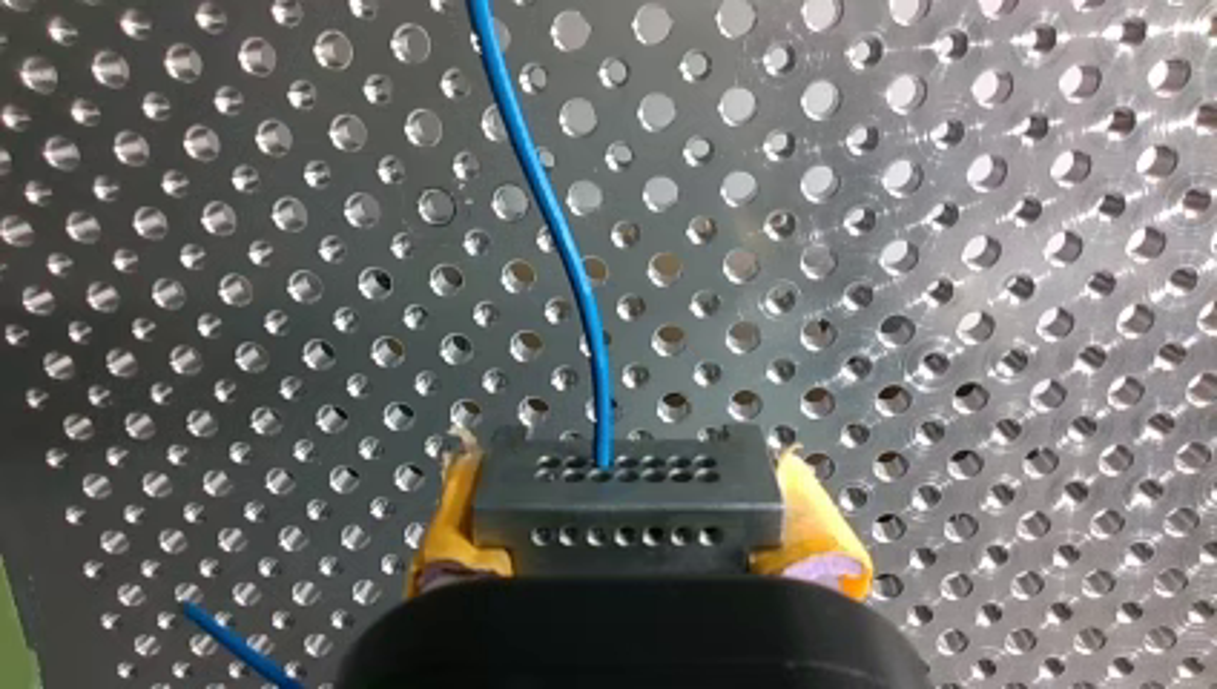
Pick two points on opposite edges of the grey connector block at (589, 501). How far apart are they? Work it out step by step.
Real size ≈ 4.0 cm
Endpoints: (474, 503), (778, 499)
Size in the image = sqrt((778 - 474)^2 + (503 - 499)^2) = 304 px
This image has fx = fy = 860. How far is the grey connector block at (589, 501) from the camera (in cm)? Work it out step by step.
Distance from the camera = focal length * real size / size in the image = 860 * 4.0 / 304 = 11.3 cm
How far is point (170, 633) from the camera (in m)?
0.288
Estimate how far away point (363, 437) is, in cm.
25.6
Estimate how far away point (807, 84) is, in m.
0.211
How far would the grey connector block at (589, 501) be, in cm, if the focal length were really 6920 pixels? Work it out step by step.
Distance from the camera = focal length * real size / size in the image = 6920 * 4.0 / 304 = 91.1 cm
